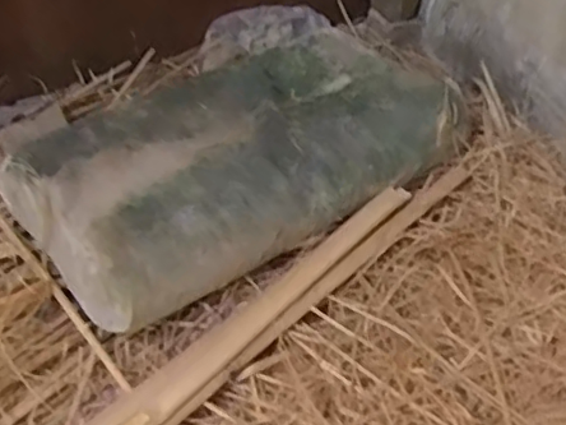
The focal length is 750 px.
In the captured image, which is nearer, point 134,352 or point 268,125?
point 134,352

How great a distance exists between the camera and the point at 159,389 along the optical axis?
83.5cm

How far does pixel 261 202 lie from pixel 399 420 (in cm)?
32.0

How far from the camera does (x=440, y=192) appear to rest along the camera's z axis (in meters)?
1.06

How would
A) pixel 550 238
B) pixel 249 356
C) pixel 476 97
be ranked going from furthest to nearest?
1. pixel 476 97
2. pixel 550 238
3. pixel 249 356

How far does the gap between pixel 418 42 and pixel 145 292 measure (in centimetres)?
72.8

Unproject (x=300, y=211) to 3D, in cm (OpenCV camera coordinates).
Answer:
(2.2, -0.2, 96.6)

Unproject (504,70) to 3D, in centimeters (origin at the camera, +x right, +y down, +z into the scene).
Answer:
(33.6, -21.6, 116.9)

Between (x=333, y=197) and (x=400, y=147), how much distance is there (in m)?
0.13

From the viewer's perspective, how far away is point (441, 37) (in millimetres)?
1297

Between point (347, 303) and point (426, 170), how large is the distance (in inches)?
9.52

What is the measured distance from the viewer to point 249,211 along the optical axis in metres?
0.94

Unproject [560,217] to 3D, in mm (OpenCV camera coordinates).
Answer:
(366, 7, 1020)

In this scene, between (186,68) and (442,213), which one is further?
(186,68)

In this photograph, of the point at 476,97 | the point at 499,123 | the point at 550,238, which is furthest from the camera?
the point at 476,97

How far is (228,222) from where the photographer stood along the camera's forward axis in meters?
0.93

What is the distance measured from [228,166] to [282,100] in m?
0.17

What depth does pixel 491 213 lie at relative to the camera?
103.6cm

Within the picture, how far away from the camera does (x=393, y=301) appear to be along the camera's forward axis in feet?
3.11

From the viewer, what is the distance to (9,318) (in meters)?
0.88

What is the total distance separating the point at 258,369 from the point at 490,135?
49.6 cm

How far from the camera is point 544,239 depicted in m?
1.00
